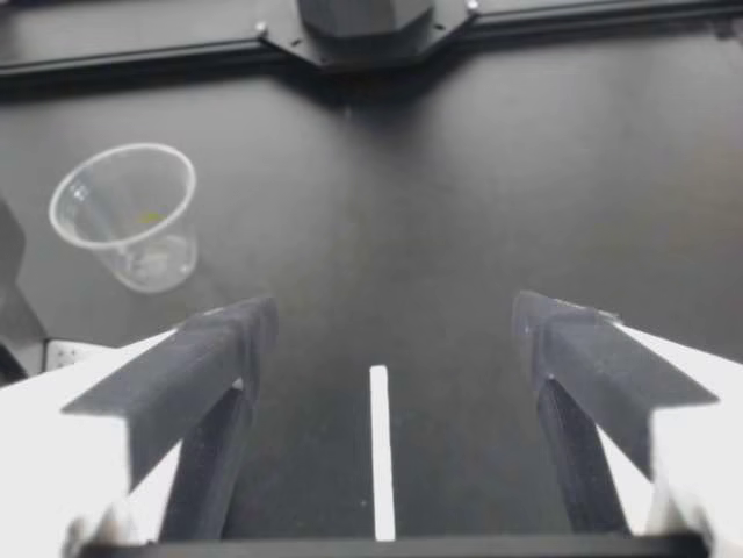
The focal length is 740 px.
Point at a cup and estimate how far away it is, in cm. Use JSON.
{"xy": [129, 214], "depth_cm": 53.4}
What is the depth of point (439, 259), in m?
0.496
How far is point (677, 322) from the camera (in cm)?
45.2
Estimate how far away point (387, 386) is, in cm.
44.1
